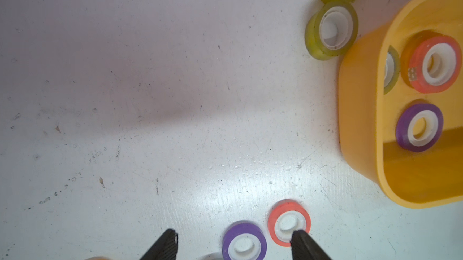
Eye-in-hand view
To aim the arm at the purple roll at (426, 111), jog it 224 mm right and 23 mm up.
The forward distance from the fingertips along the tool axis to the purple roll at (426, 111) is 134 mm.
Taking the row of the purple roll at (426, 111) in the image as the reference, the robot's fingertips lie below it.
